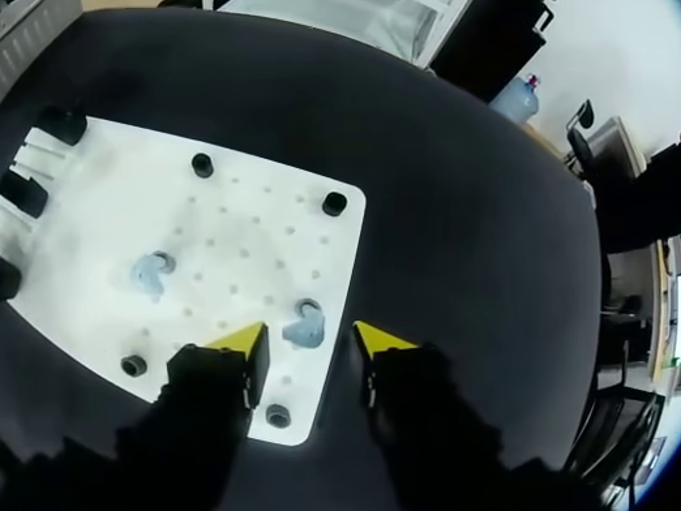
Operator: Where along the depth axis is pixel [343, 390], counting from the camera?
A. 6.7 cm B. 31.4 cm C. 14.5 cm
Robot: C
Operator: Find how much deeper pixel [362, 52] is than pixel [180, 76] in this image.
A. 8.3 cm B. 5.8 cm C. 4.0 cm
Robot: B
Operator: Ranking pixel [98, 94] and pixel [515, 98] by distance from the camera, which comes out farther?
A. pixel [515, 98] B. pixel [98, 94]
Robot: A
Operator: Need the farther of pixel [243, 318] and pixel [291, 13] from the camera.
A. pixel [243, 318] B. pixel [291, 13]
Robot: B
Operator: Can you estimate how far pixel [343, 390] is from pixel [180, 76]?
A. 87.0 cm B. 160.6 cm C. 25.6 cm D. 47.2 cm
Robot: C
